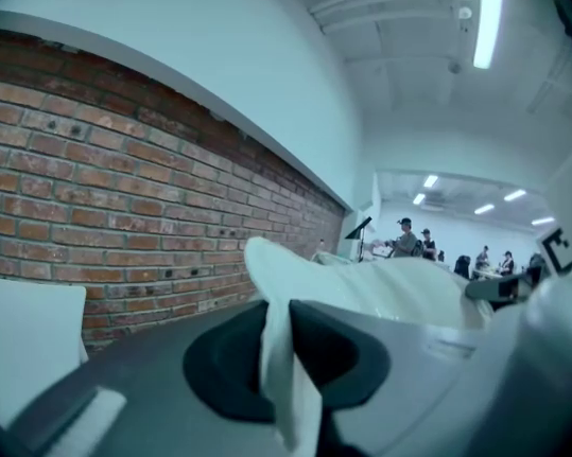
<question>How far away does the spot at x=314, y=216 sit from the point where this was shot? No need to be exact. Say it as you would aloud.</question>
<answer>One thousand four hundred fifty-three millimetres</answer>
<question>I'm checking: the spot at x=366, y=88 further than 800 millimetres from the camera?</question>
<answer>Yes</answer>
<question>What's the camera's distance to the spot at x=253, y=107? No need to be exact. Say it as you would aloud.</question>
<answer>Five hundred twenty-four millimetres</answer>
